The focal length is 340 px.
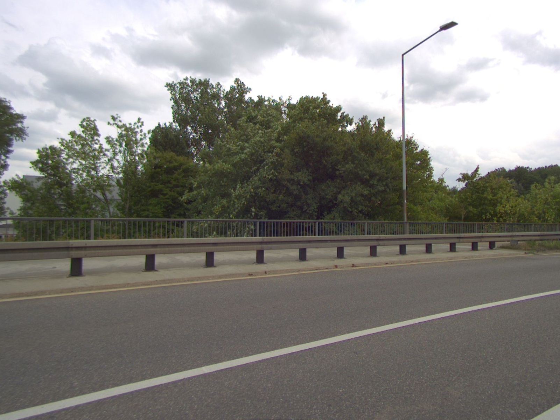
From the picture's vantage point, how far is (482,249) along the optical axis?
12.7 metres

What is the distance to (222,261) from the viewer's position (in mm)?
8407

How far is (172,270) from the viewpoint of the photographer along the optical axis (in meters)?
7.20

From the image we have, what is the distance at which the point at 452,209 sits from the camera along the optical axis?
27835 millimetres

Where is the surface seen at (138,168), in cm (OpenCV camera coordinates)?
(-1410, -393, 3423)

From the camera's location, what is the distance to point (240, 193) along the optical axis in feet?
54.2

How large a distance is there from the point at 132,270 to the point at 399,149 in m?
15.5

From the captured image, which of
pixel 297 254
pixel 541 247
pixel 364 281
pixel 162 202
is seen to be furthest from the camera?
pixel 162 202

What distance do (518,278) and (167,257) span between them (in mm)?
8378

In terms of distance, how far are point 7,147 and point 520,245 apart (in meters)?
98.0

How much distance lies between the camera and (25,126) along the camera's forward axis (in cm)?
7819

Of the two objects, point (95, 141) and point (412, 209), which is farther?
point (95, 141)

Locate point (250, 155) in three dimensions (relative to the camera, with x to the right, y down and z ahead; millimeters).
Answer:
(-1646, -2910, 19291)

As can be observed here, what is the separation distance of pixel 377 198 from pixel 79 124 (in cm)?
3161

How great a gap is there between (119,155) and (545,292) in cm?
3769

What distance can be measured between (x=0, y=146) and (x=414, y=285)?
94.3 meters

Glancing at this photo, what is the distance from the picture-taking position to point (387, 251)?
443 inches

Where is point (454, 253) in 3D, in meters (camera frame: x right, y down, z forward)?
(5.81, 1.39, 11.54)

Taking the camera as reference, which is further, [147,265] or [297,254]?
[297,254]

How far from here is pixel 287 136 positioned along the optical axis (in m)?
18.3

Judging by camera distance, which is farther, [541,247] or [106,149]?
[106,149]

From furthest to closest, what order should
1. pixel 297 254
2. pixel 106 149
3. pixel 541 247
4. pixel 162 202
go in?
pixel 162 202
pixel 106 149
pixel 541 247
pixel 297 254

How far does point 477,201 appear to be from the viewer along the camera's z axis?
27.9 m
